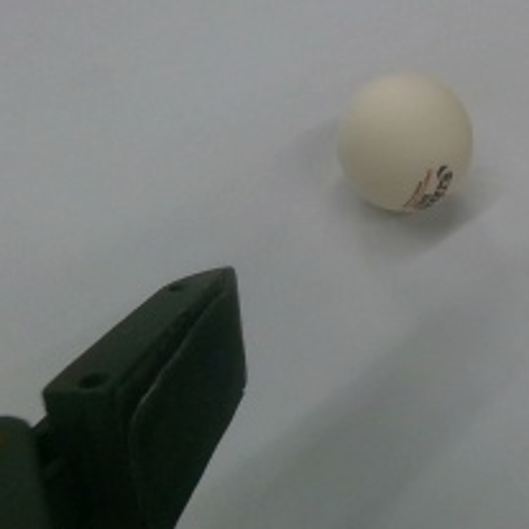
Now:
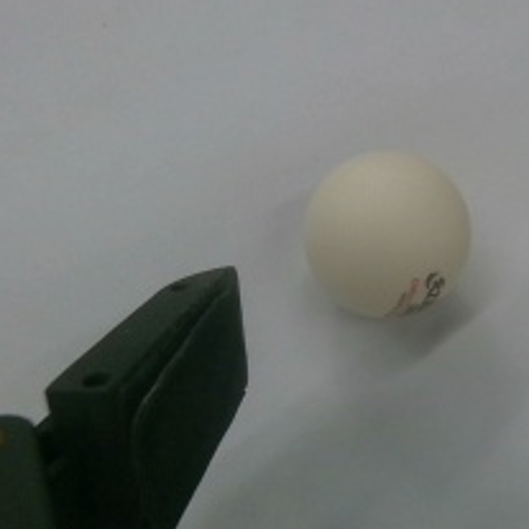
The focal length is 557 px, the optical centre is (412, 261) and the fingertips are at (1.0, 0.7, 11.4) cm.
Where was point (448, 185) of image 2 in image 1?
[455, 99]
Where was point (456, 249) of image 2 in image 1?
[461, 150]
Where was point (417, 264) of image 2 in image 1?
[430, 160]
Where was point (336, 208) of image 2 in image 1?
[362, 119]
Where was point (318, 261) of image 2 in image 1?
[348, 162]
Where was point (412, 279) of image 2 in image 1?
[427, 170]
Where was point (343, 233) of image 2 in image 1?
[370, 136]
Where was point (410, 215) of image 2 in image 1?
[425, 121]
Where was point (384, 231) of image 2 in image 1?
[404, 133]
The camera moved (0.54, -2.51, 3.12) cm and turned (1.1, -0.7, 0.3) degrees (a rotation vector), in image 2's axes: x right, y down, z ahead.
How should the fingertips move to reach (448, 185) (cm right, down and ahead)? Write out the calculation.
Match in image 1: (455, 99)
Lens distortion: small
Without the rotation = (455, 99) rotated by (-1.1, 0.7, -0.3) degrees = (461, 110)
Disparity in y = 110 − 185 = -75 px
Pixels from centre = 110 − 261 = -151 px
Depth = (focal length × move down − pixels from centre × move ahead) ÷ disparity = (557 × (-2.51) − (-151) × 3.12) ÷ (-75) = (-1398.07 − (-471.12)) ÷ (-75) = -926.95 ÷ (-75) = 12.4 cm
Right of the camera = (x − centre x) × depth ÷ focal length = (448 − 412) × 12.4 ÷ 557 = 0.8 cm
Down from the camera = (y − centre y) × depth ÷ focal length = (185 − 261) × 12.4 ÷ 557 = -1.7 cm
Offset = (right, down, depth) − fingertips = (0.8, -1.7, 12.4) − (1.0, 0.7, 11.4) = (-0.2, -2.4, 1.0) cm
Between the fingers? no
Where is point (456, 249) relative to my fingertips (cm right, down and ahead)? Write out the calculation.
Match in image 1: (461, 150)
Lens distortion: small
Without the rotation = (461, 150) rotated by (-1.1, 0.7, -0.3) degrees = (467, 161)
Disparity in y = 161 − 249 = -88 px
Pixels from centre = 161 − 261 = -100 px
Depth = (focal length × move down − pixels from centre × move ahead) ÷ disparity = (557 × (-2.51) − (-100) × 3.12) ÷ (-88) = (-1398.07 − (-312)) ÷ (-88) = -1086.07 ÷ (-88) = 12.3 cm
Right of the camera = (x − centre x) × depth ÷ focal length = (456 − 412) × 12.3 ÷ 557 = 1.0 cm
Down from the camera = (y − centre y) × depth ÷ focal length = (249 − 261) × 12.3 ÷ 557 = -0.3 cm
Offset = (right, down, depth) − fingertips = (1.0, -0.3, 12.3) − (1.0, 0.7, 11.4) = (0.0, -1.0, 0.9) cm
Between the fingers? maybe
